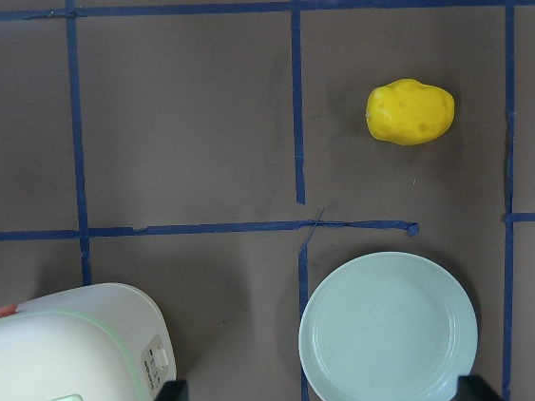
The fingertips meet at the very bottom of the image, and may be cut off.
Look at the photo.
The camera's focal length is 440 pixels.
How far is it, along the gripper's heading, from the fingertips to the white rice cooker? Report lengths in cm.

15.7

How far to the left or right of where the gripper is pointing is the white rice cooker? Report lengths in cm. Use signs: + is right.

-16.6

